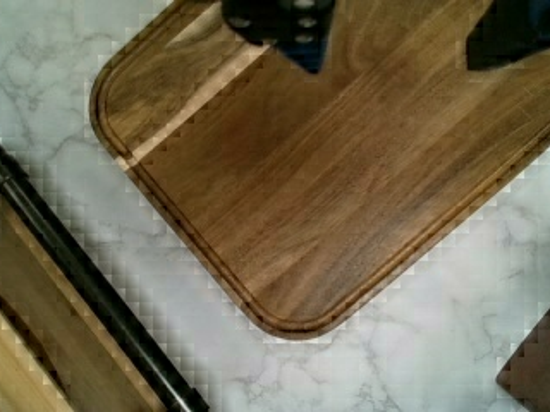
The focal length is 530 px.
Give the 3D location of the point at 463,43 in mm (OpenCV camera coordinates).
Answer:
(161, -139, 450)

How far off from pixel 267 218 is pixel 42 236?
0.175m

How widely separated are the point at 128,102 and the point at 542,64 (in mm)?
361

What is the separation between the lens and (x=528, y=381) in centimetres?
39.3

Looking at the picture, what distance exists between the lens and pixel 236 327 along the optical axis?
46.7cm

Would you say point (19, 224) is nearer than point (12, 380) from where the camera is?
No

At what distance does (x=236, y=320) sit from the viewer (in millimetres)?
468

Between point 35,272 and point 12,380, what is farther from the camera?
point 35,272

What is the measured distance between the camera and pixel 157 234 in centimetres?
48.3

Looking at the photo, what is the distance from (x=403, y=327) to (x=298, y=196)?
0.470 ft

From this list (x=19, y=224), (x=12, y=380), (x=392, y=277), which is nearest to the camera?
(x=12, y=380)

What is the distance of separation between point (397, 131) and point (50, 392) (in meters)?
0.325

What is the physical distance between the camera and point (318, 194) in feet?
1.484

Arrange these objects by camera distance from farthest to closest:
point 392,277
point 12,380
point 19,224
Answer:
point 19,224, point 392,277, point 12,380

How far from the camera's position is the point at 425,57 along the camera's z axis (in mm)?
452

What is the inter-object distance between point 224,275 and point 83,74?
9.08 inches

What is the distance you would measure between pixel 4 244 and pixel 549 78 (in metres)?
0.470

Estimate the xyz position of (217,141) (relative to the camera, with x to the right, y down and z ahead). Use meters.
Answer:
(-0.051, -0.057, 0.468)

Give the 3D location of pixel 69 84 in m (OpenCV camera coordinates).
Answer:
(-0.191, -0.113, 0.502)

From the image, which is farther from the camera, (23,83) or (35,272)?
(23,83)

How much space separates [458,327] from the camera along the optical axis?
1.465 ft

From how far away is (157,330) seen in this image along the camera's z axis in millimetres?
476

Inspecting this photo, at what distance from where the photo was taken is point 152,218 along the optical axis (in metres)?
0.484
